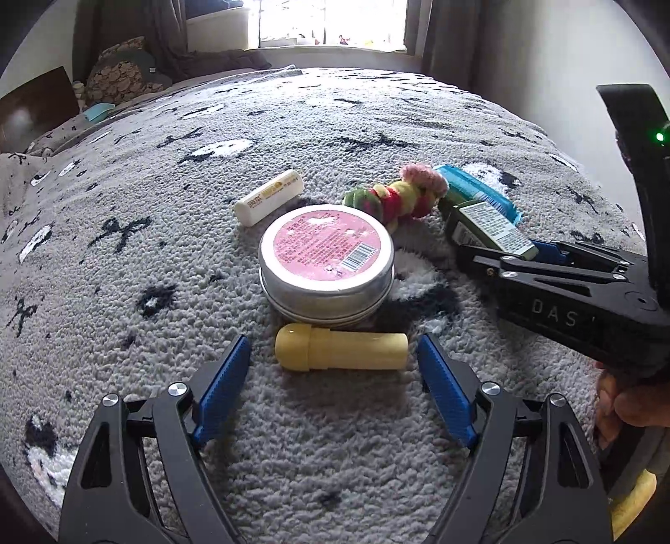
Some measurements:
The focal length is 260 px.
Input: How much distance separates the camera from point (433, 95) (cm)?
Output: 49.6 cm
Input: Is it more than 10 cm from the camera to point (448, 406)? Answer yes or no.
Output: no
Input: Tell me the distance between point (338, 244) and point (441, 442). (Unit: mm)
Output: 102 mm
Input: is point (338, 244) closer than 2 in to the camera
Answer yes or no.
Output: no
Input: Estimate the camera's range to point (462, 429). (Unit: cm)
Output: 6.1 cm
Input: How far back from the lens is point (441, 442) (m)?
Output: 0.084 m
